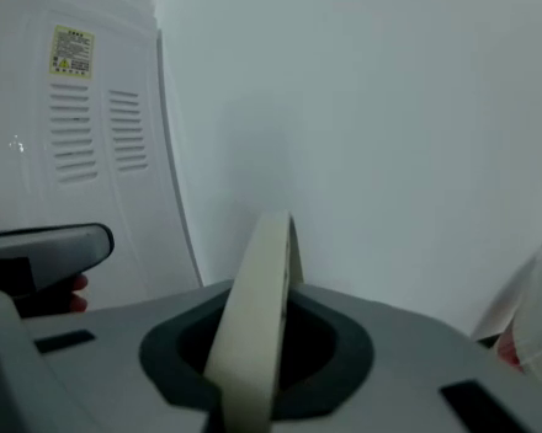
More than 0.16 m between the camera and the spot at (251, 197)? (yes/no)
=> Yes
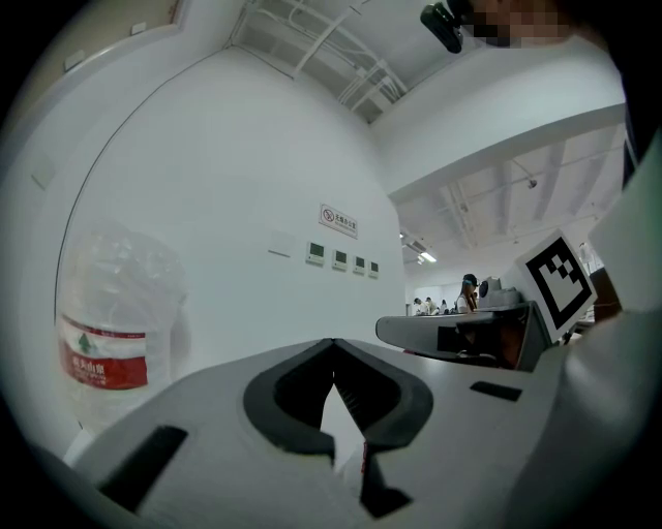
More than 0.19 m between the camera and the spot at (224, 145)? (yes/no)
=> Yes
